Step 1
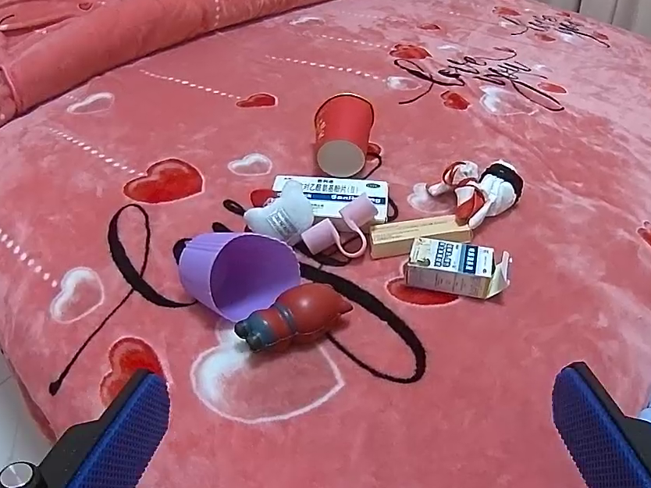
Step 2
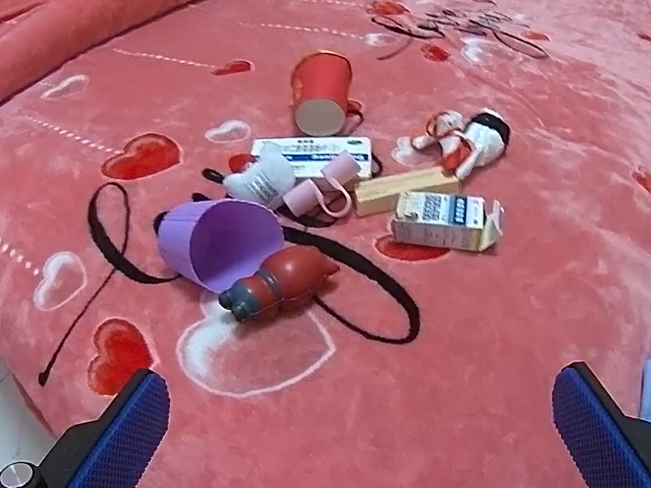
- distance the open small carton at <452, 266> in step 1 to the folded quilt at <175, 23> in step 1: 82.0 cm
